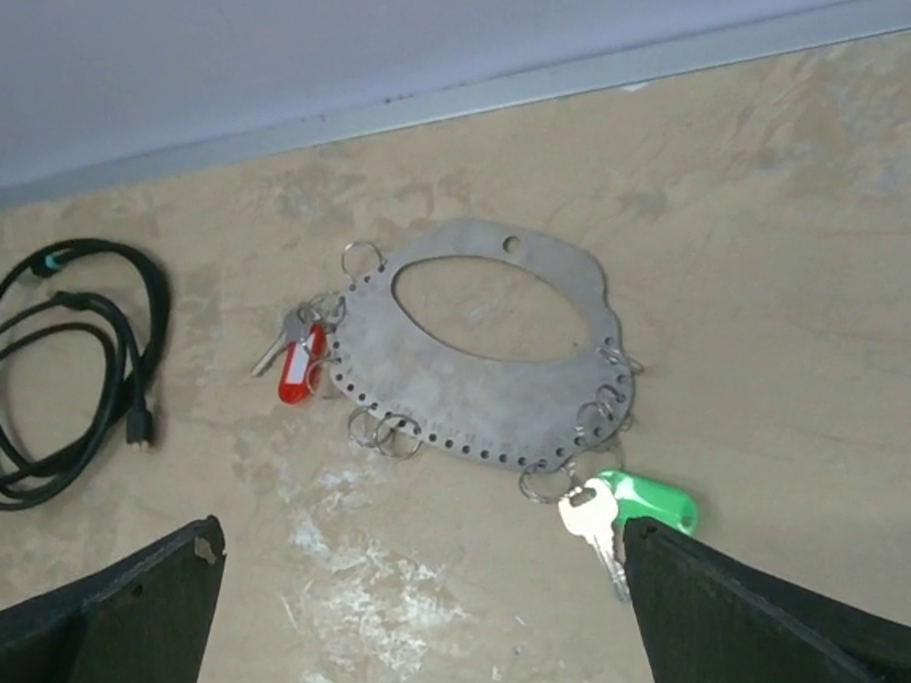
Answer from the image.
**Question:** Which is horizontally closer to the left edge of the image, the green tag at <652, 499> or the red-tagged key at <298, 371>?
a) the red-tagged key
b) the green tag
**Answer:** a

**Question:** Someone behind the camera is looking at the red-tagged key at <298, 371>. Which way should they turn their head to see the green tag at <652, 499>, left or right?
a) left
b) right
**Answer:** b

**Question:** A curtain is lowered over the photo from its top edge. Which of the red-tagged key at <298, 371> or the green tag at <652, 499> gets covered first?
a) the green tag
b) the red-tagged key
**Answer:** b

